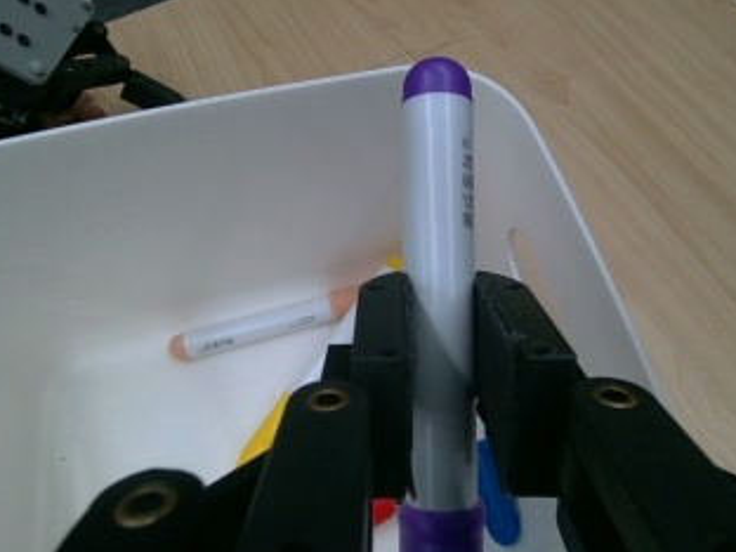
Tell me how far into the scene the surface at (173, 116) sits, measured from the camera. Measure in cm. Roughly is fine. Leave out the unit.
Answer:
18
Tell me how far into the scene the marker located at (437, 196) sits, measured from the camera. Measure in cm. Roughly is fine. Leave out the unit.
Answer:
9
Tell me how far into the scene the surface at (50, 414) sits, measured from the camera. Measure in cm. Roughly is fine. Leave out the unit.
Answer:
27
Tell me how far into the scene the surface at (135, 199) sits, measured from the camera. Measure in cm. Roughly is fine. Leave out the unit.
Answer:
21
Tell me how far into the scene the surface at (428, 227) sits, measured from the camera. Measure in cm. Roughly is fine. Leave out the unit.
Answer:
9
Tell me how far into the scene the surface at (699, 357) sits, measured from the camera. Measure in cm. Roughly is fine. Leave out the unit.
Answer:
27
